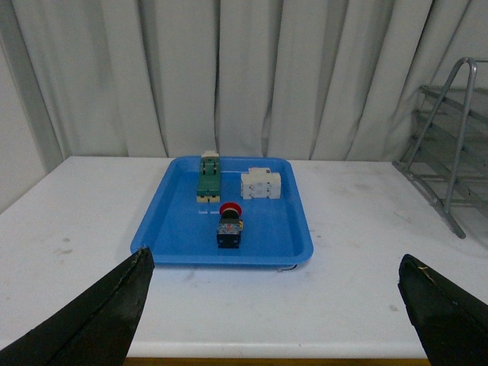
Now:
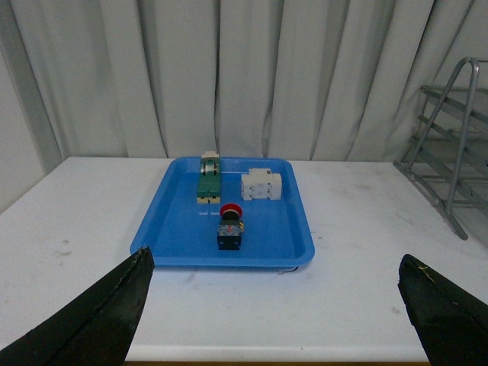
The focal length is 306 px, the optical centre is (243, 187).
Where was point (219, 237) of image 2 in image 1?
[218, 235]
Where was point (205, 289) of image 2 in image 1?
[205, 287]
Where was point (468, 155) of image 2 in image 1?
[466, 155]
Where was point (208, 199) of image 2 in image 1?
[208, 198]
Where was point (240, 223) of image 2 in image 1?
[239, 222]
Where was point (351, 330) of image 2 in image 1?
[349, 327]
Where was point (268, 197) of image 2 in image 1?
[268, 196]
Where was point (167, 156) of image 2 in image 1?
[167, 156]
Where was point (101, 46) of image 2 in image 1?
[101, 46]
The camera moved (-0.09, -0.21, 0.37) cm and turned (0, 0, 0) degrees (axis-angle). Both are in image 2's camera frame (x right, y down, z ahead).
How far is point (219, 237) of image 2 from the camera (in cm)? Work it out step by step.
Match in image 1: (218, 235)
Lens distortion: small
Without the rotation = (218, 235) rotated by (0, 0, 0) degrees = (218, 235)
Disparity in y = 235 - 237 = -2 px, too small to triangulate
Depth ≈ 45.8 cm
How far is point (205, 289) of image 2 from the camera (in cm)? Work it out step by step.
Match in image 1: (205, 287)
Lens distortion: small
Without the rotation = (205, 287) rotated by (0, 0, 0) degrees = (205, 287)
Disparity in y = 287 - 289 = -2 px, too small to triangulate
Depth ≈ 40.8 cm
